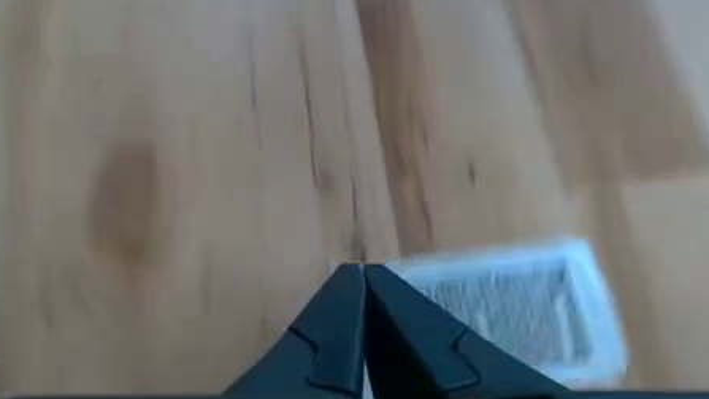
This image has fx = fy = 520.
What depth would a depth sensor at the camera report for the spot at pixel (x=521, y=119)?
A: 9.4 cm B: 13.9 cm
B
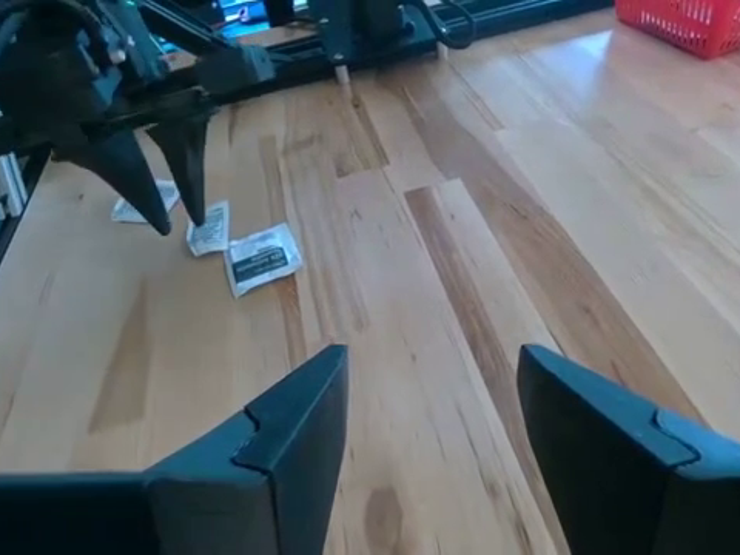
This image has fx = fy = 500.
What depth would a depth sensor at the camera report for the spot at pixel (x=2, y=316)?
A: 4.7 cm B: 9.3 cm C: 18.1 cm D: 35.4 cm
D
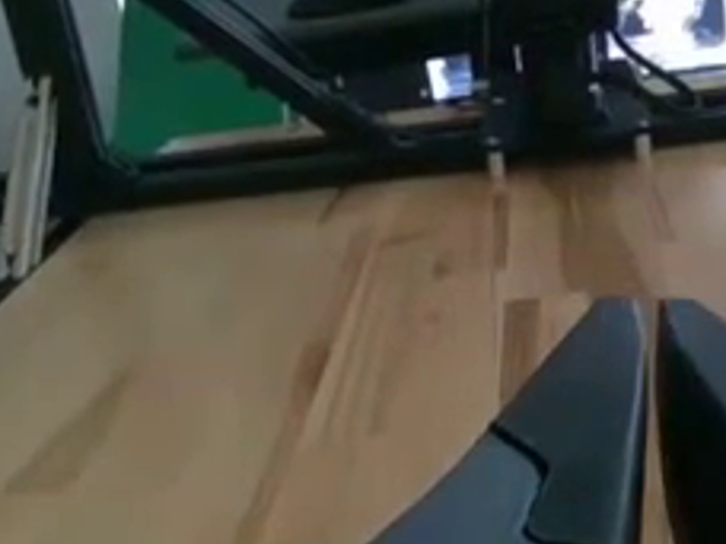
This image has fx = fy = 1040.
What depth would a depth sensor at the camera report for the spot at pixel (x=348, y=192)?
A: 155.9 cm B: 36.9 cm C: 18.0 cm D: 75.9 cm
D
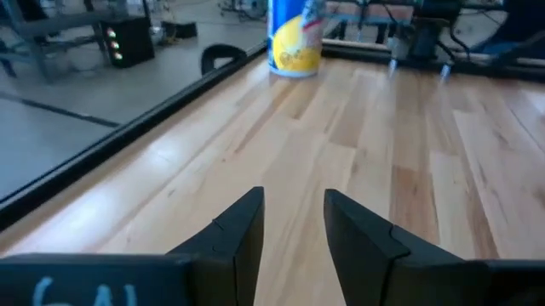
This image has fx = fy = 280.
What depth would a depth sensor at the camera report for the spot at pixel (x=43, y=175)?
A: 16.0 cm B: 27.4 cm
B
